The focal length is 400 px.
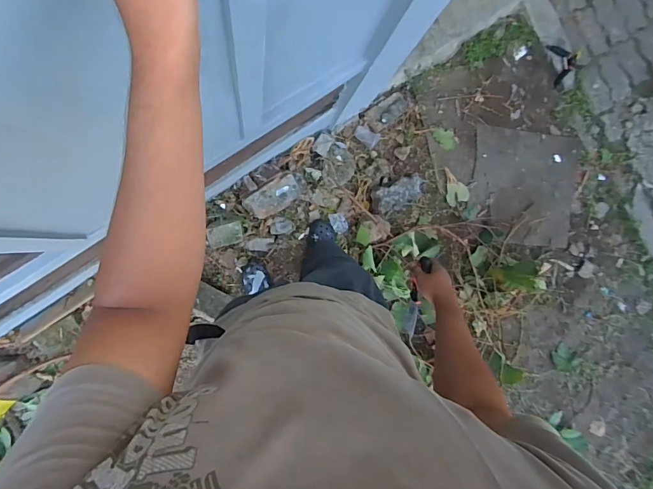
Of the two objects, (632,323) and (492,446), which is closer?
(492,446)

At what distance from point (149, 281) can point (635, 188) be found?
2294mm

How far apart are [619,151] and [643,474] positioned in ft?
5.169

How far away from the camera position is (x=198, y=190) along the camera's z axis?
350mm

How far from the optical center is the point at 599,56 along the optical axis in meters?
1.823

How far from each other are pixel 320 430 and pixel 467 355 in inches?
16.64

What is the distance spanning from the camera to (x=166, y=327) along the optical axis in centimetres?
36.7

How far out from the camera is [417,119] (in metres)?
1.656

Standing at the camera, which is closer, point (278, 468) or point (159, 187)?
point (278, 468)

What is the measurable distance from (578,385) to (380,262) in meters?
1.224

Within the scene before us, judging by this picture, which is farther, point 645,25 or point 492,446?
point 645,25

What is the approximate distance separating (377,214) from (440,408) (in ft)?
4.337

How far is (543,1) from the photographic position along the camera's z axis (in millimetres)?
1686

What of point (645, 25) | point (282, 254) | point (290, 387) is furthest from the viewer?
point (645, 25)

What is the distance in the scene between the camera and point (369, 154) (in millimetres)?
1598

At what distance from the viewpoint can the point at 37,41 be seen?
1.084 feet

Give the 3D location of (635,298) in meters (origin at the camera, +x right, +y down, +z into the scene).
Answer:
(1.550, 0.273, 2.083)

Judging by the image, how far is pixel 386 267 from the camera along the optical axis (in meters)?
1.593

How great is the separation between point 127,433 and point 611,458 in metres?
2.455

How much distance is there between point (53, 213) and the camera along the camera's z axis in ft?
1.869

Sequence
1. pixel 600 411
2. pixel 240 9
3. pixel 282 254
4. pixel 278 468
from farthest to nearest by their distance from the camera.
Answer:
pixel 600 411, pixel 282 254, pixel 240 9, pixel 278 468

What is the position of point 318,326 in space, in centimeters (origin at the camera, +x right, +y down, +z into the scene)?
(-1.0, 9.4, 46.3)

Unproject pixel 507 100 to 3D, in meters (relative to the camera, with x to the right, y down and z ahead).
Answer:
(0.790, -0.635, 1.800)
